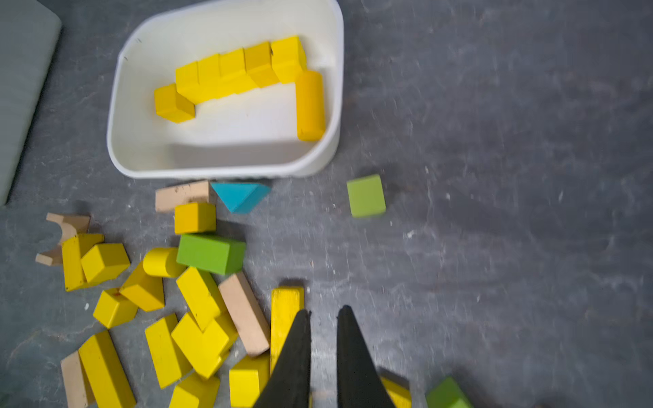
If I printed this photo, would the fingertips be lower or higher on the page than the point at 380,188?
lower
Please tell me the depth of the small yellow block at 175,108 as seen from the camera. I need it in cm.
26.6
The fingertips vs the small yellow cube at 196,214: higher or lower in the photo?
lower
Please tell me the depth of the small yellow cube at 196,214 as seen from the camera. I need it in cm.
24.3
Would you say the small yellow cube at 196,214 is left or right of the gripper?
left
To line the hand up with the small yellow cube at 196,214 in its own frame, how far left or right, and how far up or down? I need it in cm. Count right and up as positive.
[-13.5, -3.6]
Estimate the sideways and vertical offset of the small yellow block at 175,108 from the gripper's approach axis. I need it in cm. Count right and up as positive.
[-17.2, 5.6]
